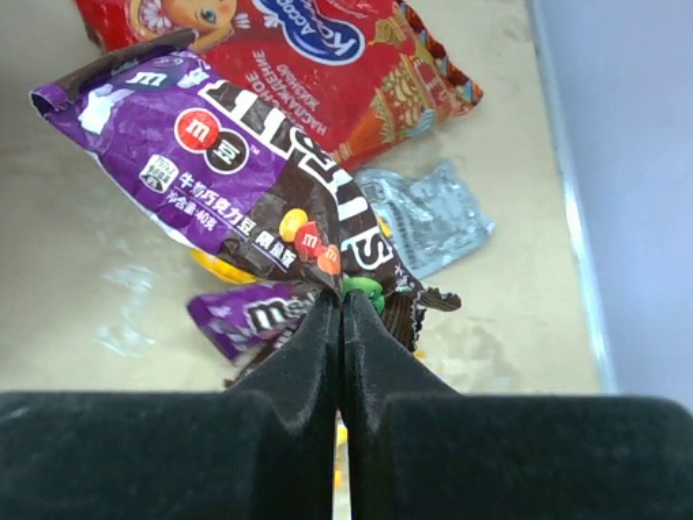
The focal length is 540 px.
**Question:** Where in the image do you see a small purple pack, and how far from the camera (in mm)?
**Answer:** (244, 312), 323 mm

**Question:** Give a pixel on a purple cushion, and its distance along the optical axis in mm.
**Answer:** I'd need a view that shows the purple cushion, and this one doesn't.

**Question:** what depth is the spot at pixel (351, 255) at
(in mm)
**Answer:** 147 mm

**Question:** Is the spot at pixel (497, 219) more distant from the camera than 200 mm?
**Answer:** yes

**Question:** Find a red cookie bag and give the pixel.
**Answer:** (311, 33)

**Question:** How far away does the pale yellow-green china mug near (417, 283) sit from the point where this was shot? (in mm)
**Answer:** I can't see the pale yellow-green china mug here.

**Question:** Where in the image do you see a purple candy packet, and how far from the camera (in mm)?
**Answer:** (217, 149), 146 mm

